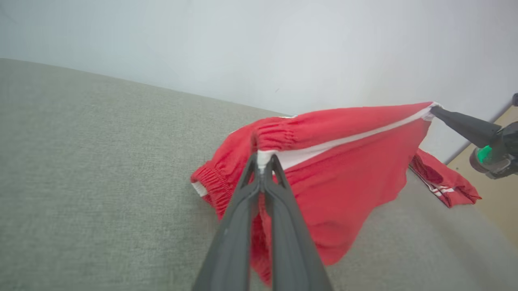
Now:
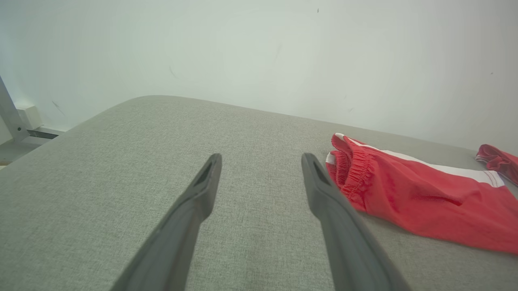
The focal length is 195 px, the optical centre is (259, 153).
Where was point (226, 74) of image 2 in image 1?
[110, 30]
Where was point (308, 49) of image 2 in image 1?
[230, 11]
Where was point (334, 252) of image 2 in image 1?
on the gripper
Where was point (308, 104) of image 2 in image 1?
[230, 83]
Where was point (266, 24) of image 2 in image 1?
out of view
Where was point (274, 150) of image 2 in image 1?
[177, 168]
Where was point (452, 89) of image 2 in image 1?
[367, 79]
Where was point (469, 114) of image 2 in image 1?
[376, 103]
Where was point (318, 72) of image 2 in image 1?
[242, 45]
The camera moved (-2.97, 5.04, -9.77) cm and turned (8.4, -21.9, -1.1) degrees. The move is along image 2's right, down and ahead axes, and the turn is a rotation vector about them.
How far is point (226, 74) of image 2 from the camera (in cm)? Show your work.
In image 1: (110, 30)
Lens distortion: too large to triangulate
Estimated depth ≈ 59.9 cm
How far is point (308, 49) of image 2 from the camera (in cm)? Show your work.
In image 1: (230, 11)
Lens distortion: small
Without the rotation = (230, 11) rotated by (-8.4, 21.9, 1.1) degrees = (307, 49)
Parallax in x = 307 − 308 = -1 px, too small to triangulate
Estimated depth ≈ 55.4 cm
